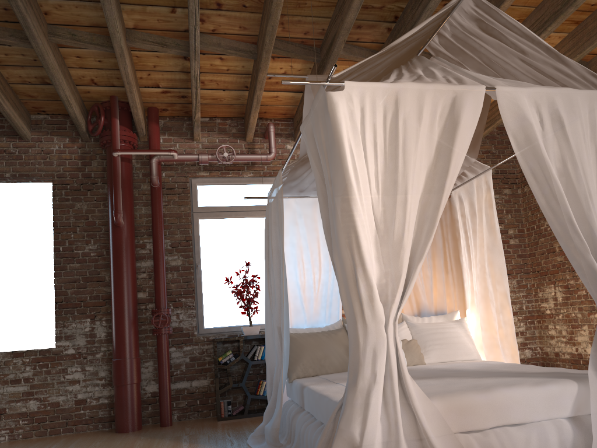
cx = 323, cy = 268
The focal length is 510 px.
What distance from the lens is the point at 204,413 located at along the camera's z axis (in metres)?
5.55

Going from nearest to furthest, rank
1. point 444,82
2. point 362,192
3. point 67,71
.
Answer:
1. point 362,192
2. point 444,82
3. point 67,71

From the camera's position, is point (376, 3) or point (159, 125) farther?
point (159, 125)

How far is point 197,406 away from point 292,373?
1.86 meters

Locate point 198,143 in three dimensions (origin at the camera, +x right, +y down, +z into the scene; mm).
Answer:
(-1443, -1432, 5882)

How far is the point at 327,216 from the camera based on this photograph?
2830 mm

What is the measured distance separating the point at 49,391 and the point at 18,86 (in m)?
3.01

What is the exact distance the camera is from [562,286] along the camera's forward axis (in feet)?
20.0

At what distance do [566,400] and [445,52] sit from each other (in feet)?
7.46

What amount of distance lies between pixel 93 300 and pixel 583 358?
17.8 feet

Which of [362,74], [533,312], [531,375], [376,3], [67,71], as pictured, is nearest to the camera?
[362,74]

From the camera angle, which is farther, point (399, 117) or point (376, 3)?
point (376, 3)

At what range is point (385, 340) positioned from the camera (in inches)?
95.1

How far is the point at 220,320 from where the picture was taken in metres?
5.79

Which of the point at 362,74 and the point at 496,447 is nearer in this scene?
the point at 496,447

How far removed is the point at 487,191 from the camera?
4.44 meters

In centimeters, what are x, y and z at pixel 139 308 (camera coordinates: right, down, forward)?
(-198, 43, 552)

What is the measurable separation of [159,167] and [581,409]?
15.0 ft

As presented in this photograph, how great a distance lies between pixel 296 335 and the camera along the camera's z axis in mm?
4397

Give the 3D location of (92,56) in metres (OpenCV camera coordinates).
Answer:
(-2.07, -1.88, 4.58)

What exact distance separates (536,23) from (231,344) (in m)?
4.30

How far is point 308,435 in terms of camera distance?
3198 millimetres

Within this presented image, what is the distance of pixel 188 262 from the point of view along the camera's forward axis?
569 cm
